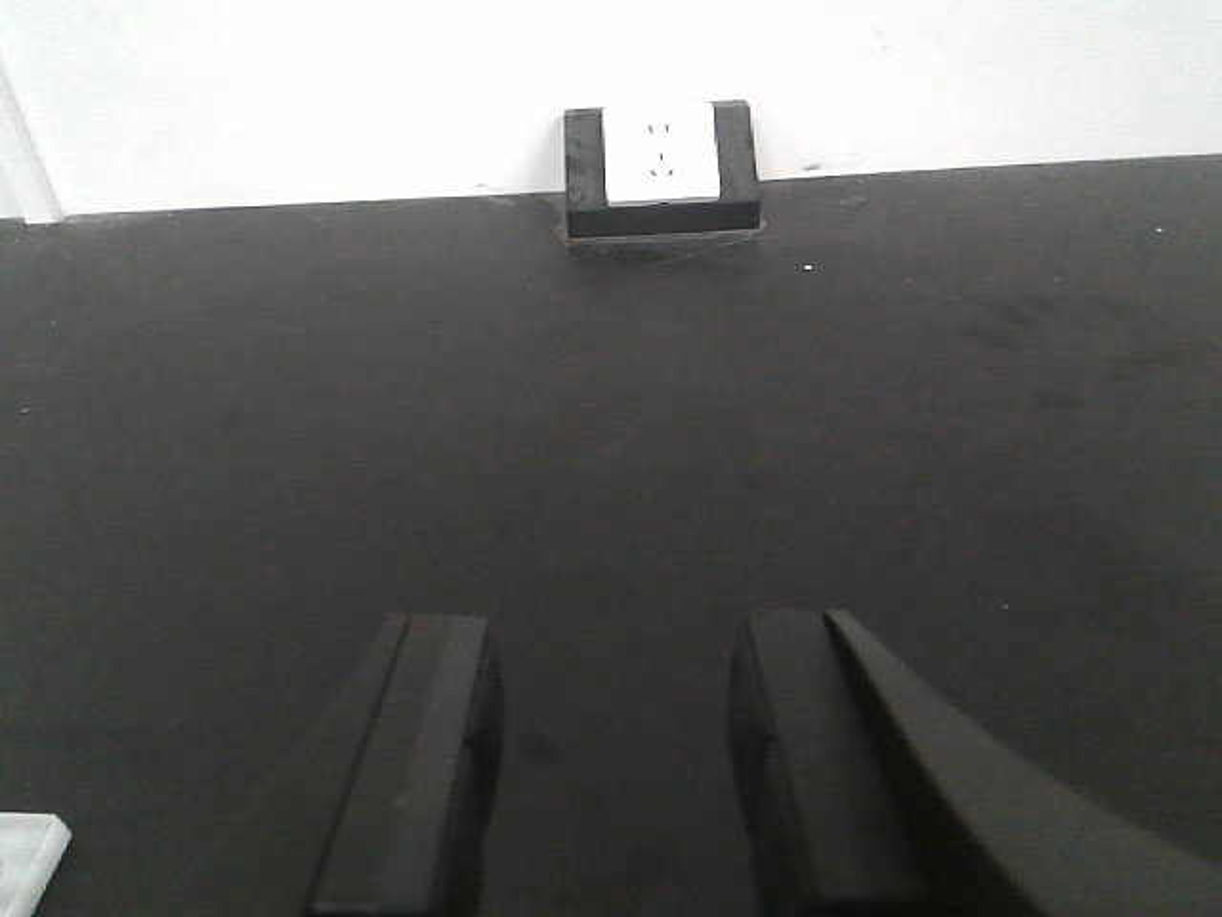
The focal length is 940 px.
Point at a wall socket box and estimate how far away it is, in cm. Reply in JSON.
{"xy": [652, 170], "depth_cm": 72.2}
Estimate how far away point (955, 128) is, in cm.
77.7
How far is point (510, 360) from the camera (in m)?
0.600
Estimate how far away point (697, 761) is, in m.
0.370
